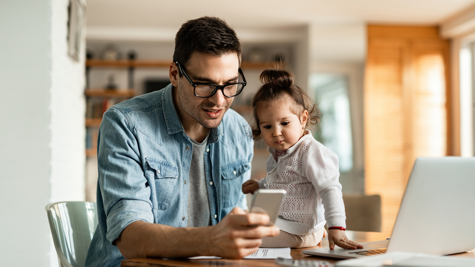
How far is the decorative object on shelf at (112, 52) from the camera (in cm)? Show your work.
Endpoints: (102, 54), (120, 54)
True size ≈ 27.5 cm
Size in pixels = 120 - 102 = 18 px
Focal length ≈ 380 px
Depth = focal length · true size / size in pixels = 380 · 27.5 / 18 = 580.6 cm
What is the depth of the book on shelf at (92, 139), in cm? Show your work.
Endpoints: (92, 127), (91, 148)
True size ≈ 31.3 cm
Size in pixels = √((92 - 91)² + (148 - 127)²) = 21 px
Depth = focal length · true size / size in pixels = 380 · 31.3 / 21 = 566.4 cm
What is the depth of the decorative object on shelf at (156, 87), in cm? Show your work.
Endpoints: (144, 83), (170, 82)
True size ≈ 38.6 cm
Size in pixels = √((170 - 144)² + (83 - 82)²) = 26 px
Depth = focal length · true size / size in pixels = 380 · 38.6 / 26 = 564.2 cm
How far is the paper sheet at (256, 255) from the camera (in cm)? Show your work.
Endpoints: (187, 257), (291, 256)
True size ≈ 26.2 cm
Size in pixels = √((291 - 187)² + (257 - 256)²) = 104 px
Depth = focal length · true size / size in pixels = 380 · 26.2 / 104 = 95.7 cm
